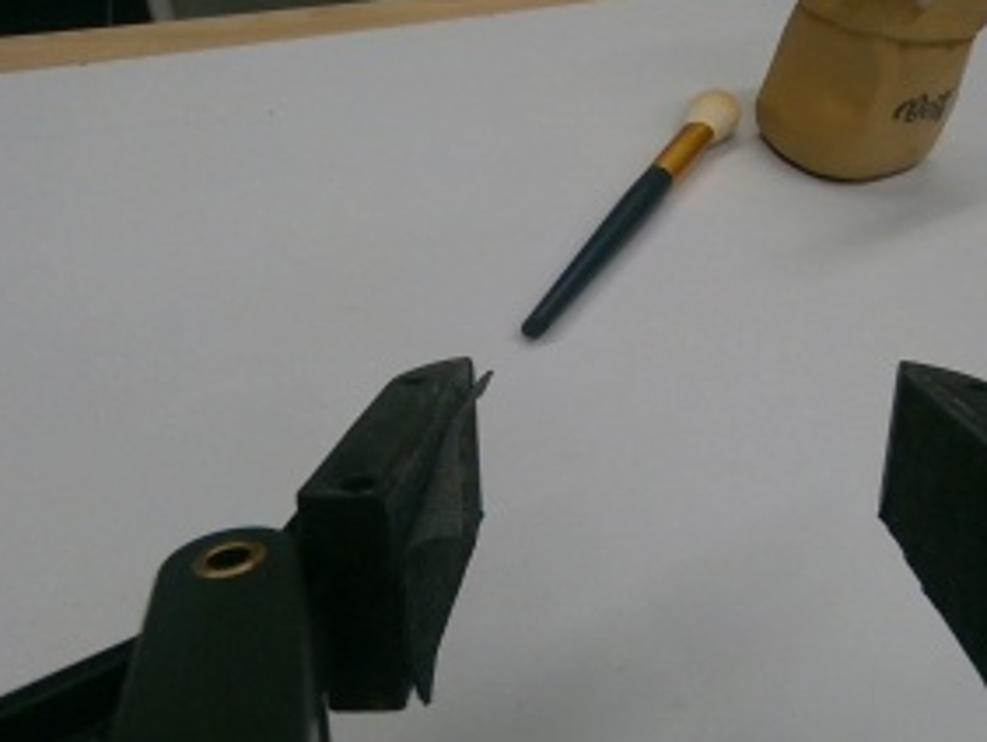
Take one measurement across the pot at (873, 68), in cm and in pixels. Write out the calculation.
Physical span ≈ 7.6 cm
Edge pixels: (784, 25), (957, 90)
Span in pixels = √((957 - 784)² + (90 - 25)²) = 185 px
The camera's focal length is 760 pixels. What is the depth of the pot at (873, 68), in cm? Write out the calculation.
Distance = focal length × physical span / span in pixels = 760 × 7.6 / 185 = 31.2 cm
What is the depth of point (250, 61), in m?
0.354
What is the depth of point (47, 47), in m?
0.383
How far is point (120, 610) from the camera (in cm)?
15.6
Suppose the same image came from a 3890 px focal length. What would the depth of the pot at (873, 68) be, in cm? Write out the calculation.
Distance = focal length × physical span / span in pixels = 3890 × 7.6 / 185 = 159.8 cm
